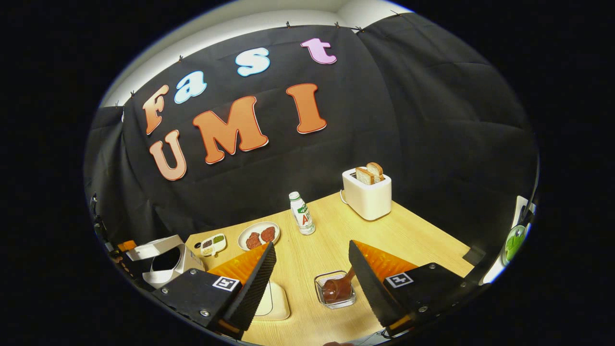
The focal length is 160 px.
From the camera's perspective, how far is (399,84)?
0.665 metres

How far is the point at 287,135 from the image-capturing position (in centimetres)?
75.3

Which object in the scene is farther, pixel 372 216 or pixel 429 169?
pixel 429 169

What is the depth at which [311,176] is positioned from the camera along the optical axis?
0.849 metres

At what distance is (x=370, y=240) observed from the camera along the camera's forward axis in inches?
16.63

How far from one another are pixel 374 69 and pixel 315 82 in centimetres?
44.1

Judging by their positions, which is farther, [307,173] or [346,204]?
[307,173]

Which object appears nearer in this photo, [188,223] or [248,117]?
[248,117]

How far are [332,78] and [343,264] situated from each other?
96.6 cm

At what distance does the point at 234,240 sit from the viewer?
60.9 centimetres

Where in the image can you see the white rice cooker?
[163,262]

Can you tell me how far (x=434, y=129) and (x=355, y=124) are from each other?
0.470 m

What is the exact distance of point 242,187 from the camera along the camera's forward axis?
0.792 metres

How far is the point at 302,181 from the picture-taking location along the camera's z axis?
0.849 m

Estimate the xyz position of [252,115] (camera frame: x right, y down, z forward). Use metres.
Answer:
(-0.277, -0.346, 0.679)

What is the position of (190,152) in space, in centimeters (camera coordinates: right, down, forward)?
(-65.8, -15.2, 66.4)

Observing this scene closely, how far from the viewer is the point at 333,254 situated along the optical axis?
41.8 centimetres

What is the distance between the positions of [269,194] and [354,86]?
86.5cm
